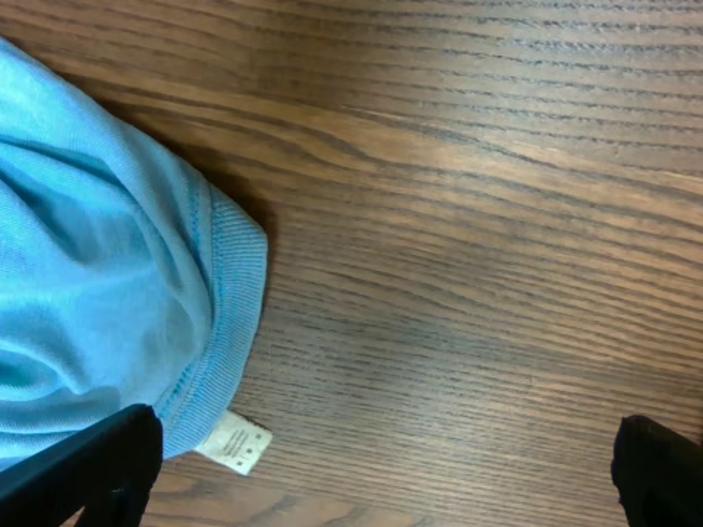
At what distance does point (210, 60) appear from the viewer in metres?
0.156

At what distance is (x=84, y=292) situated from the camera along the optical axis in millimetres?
182

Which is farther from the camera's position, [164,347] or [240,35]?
[164,347]

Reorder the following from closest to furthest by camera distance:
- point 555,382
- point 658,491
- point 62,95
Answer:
1. point 658,491
2. point 62,95
3. point 555,382

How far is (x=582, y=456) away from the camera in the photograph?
0.191 m

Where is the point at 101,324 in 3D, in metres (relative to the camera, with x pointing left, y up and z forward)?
(0.095, -0.023, 0.190)

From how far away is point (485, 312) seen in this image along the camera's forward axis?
6.88 inches

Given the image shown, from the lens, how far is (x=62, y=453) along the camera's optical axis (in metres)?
0.074

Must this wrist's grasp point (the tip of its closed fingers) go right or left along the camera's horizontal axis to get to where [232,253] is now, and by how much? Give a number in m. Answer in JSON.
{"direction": "left", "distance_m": 0.047}

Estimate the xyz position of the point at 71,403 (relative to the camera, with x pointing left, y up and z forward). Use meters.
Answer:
(0.112, -0.056, 0.198)

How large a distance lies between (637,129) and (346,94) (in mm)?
97

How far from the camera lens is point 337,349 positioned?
18.6cm

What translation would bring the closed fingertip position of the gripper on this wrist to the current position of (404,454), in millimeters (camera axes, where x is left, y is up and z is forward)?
(-16, -47, 104)

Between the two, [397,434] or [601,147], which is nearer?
[601,147]

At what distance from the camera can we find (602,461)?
191 mm

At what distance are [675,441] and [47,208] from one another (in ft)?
0.620

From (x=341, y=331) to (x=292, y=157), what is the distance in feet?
0.220

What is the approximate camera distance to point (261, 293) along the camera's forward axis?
0.171 m

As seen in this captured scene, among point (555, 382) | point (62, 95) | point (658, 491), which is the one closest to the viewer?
point (658, 491)

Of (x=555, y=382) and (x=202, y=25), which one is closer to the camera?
(x=202, y=25)

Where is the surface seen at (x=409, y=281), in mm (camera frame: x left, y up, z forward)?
(-21, -7, 174)

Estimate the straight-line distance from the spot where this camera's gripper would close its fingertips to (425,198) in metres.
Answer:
0.091

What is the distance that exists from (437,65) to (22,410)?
0.665ft

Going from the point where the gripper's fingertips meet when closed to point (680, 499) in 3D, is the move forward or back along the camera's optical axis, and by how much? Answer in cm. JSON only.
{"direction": "back", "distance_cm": 2.4}

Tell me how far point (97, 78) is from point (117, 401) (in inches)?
4.77

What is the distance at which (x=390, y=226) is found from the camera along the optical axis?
16.8 cm

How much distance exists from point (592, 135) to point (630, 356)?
8.7 cm
